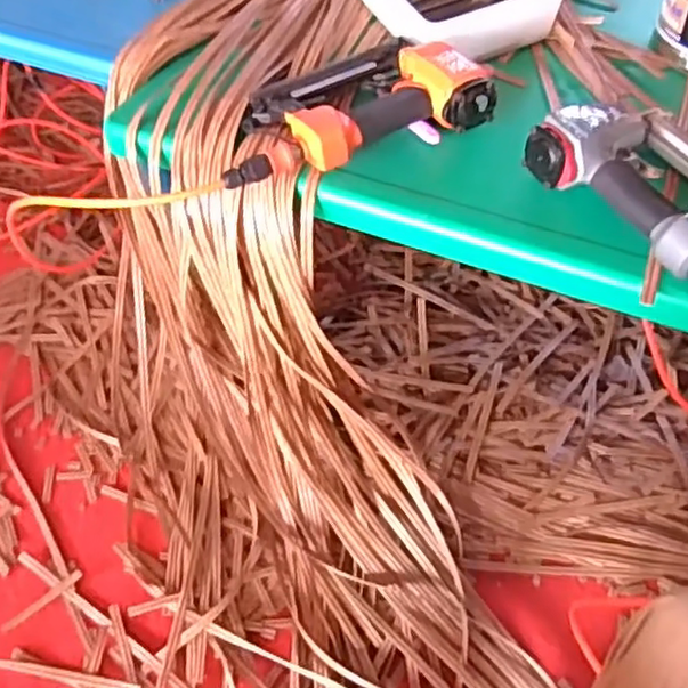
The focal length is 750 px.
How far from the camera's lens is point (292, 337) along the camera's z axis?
33.60 inches

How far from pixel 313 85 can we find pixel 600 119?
12.28 inches

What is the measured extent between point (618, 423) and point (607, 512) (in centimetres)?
13.4

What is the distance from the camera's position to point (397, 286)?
1.281 m

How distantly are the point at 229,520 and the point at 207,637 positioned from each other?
0.519 feet

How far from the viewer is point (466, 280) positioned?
1.300 m

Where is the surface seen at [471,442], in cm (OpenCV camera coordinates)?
(18.9, 13.9, 108.2)

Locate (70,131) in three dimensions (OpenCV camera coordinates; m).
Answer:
(-0.575, -0.455, 1.589)

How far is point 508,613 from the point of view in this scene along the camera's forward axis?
3.213 feet

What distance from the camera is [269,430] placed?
3.070ft

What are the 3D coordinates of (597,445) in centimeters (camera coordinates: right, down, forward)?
(36.2, 14.1, 104.9)

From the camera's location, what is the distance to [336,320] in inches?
49.63

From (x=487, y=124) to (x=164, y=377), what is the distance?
2.153 ft

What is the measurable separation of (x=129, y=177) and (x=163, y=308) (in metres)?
0.263

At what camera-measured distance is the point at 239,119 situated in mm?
775

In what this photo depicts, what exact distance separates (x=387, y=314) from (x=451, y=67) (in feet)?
1.776

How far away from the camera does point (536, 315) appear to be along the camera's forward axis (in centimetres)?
124.7

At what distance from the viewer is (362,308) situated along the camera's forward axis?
1255 millimetres
